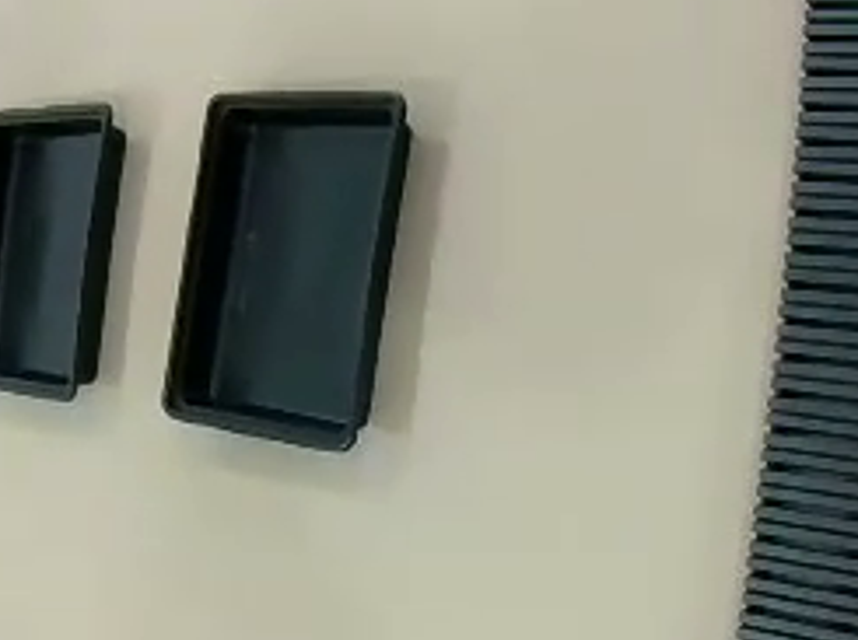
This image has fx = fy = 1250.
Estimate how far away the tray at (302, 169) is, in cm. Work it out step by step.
Physical span ≈ 19.2 cm
Opposite edges: (262, 437), (313, 94)
Span in pixels = √((313 − 262)² + (437 − 94)²) = 347 px
Distance = focal length × physical span / span in pixels = 1250 × 19.2 / 347 = 69.2 cm
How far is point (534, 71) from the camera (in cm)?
61.6
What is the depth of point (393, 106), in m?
0.627
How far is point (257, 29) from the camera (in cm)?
71.7
